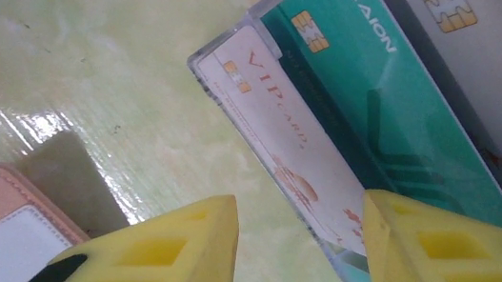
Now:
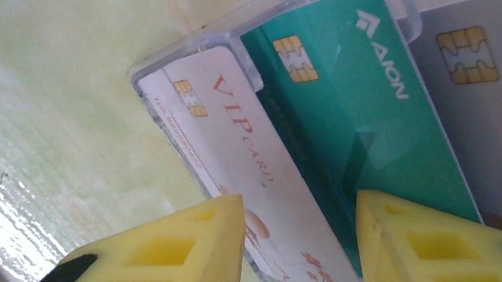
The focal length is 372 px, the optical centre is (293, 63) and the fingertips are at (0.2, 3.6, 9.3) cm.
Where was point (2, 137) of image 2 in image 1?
[115, 96]
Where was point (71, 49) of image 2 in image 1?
[162, 24]
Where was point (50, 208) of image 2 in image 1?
[151, 155]
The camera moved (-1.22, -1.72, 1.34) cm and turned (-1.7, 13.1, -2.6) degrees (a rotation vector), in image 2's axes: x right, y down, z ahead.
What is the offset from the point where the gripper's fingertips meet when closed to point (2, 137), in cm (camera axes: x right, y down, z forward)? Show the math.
In image 1: (115, 96)
Lens distortion: small
With the camera's turn undone = (115, 96) rotated by (1.7, -13.1, 2.6) degrees = (-6, 78)
Shift in y = 78 − 137 = -59 px
Pixels from centre = 78 − 63 = 15 px
Depth = (focal length × move down − pixels from centre × move ahead) / shift = (372 × (-1.72) − 15 × 1.34) / (-59) = (-639.84 − 20.1) / (-59) = -659.94 / (-59) = 11.2 cm
Right of the camera ≈ -8.9 cm
Down from the camera ≈ 2.3 cm
Offset = (right, down, depth) − fingertips = (-8.9, 2.3, 11.2) − (0.2, 3.6, 9.3) = (-9.1, -1.3, 1.9) cm
Between the fingers? no
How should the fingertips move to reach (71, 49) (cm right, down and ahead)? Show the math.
In image 1: (162, 24)
Lens distortion: small
With the camera's turn undone = (162, 24) rotated by (1.7, -13.1, 2.6) degrees = (58, -1)
Shift in y = -1 − 49 = -50 px
Pixels from centre = -1 − 63 = -64 px
Depth = (focal length × move down − pixels from centre × move ahead) / shift = (372 × (-1.72) − (-64) × 1.34) / (-50) = (-639.84 − (-85.76)) / (-50) = -554.08 / (-50) = 11.1 cm
Right of the camera = (x − centre x) × depth / focal length = (71 − 293) × 11.1 / 372 = -6.6 cm
Down from the camera = (y − centre y) × depth / focal length = (49 − 63) × 11.1 / 372 = -0.4 cm
Offset = (right, down, depth) − fingertips = (-6.6, -0.4, 11.1) − (0.2, 3.6, 9.3) = (-6.8, -4.0, 1.8) cm
Between the fingers? no
